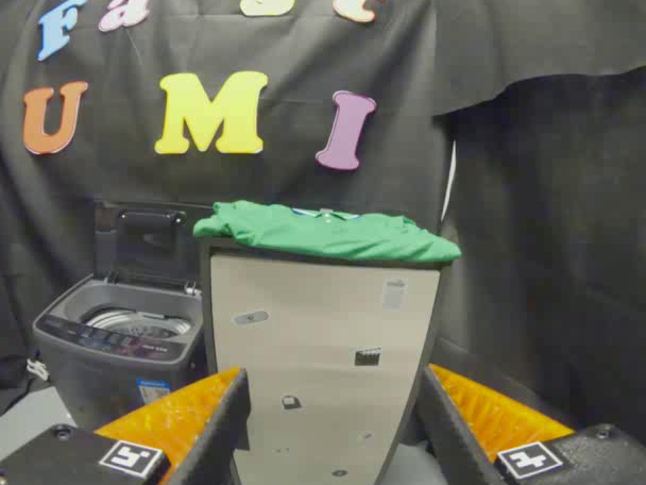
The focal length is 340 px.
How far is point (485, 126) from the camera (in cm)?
83.0
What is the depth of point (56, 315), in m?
0.544
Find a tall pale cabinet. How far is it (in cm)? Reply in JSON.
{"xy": [321, 373], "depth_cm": 53.1}
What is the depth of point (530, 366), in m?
0.656
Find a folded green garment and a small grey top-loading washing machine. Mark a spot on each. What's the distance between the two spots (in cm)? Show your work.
Folded green garment: pixel (327, 233), depth ≈ 54.7 cm
Small grey top-loading washing machine: pixel (119, 357), depth ≈ 47.3 cm
Gap across the image ≈ 44.4 cm
Depth gap = 54.7 - 47.3 = 7.4 cm
Distance = √(gap across the image² + depth gap²) = √(44.4² + 7.4²) = 45.0 cm
